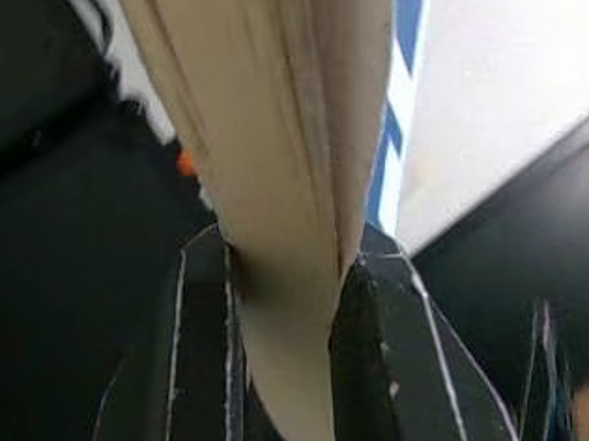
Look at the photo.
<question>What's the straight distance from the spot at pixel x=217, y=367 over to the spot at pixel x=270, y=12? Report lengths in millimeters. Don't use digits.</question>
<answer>thirty-four millimetres</answer>
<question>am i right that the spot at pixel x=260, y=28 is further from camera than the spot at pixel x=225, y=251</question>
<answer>no</answer>
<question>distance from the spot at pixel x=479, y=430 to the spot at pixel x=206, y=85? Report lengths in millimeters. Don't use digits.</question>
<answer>forty-one millimetres</answer>
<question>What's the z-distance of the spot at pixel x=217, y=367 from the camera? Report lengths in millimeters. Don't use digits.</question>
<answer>seventy-four millimetres</answer>
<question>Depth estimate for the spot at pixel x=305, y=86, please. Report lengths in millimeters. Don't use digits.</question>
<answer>sixty-nine millimetres</answer>
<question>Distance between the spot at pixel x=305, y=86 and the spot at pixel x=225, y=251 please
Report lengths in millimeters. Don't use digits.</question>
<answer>twenty-five millimetres</answer>
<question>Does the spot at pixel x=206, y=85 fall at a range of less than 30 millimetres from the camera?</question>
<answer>no</answer>
